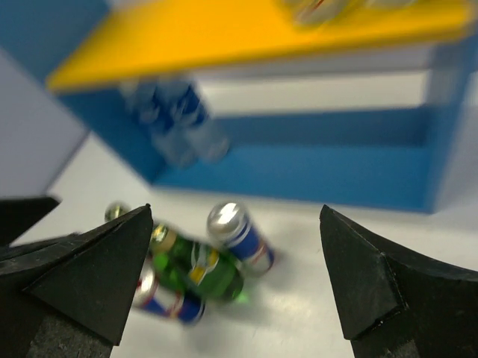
Distance from the fingertips to the Chang soda bottle @ column 208, row 272: 22.4 centimetres.
Distance from the claw tips to the gripped can @ column 231, row 227 is estimated at 19.1 centimetres.
